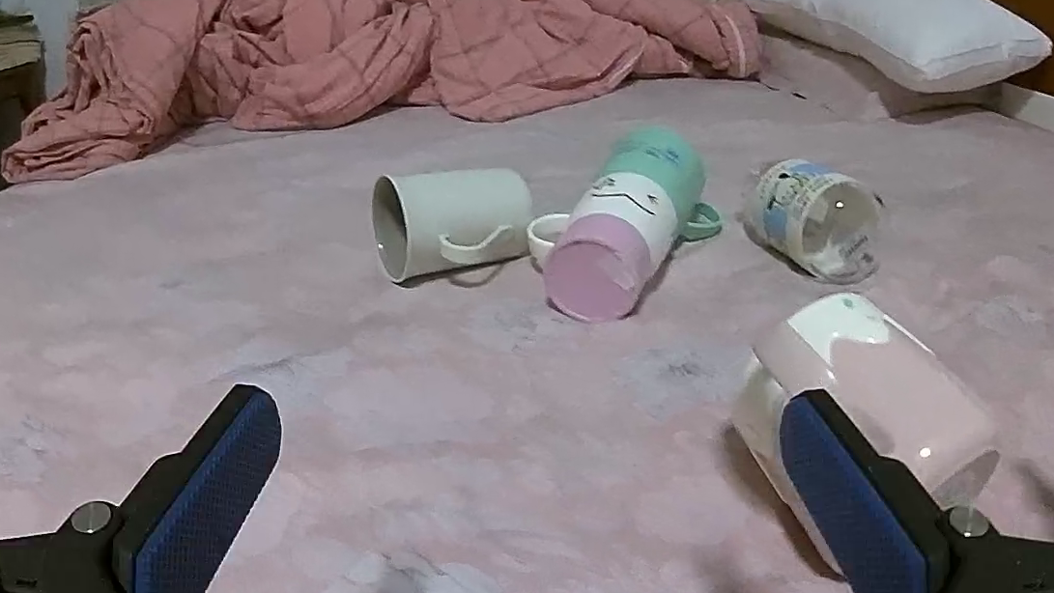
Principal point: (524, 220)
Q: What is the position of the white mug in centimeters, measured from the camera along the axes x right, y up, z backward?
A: (-5.6, -0.3, -43.0)
